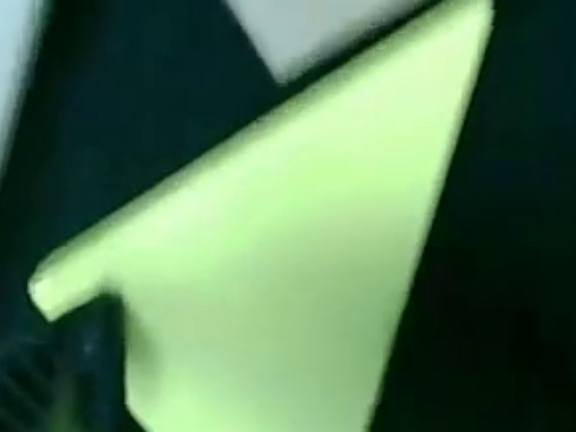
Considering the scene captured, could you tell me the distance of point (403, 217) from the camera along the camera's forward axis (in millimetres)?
115

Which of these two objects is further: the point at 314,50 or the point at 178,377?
the point at 178,377

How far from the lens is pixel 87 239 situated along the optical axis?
0.117 metres

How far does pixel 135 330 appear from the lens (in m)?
0.122

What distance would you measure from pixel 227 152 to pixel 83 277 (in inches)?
1.03

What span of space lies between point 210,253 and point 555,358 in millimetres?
44

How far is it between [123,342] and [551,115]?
0.062 metres

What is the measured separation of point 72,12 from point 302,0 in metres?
0.027

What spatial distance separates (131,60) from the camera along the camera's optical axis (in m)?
0.106

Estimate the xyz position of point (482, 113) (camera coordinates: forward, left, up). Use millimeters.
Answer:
(114, -24, 13)

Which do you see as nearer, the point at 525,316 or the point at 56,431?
the point at 56,431

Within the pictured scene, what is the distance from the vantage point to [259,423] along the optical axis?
5.16 inches

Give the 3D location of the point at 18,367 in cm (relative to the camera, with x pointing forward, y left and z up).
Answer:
(10.9, 3.3, -1.9)

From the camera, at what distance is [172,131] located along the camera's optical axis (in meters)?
0.111

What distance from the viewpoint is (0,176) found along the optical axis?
112 mm

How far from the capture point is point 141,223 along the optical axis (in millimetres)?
115

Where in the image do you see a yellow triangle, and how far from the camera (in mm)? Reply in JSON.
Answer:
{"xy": [292, 275], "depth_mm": 119}
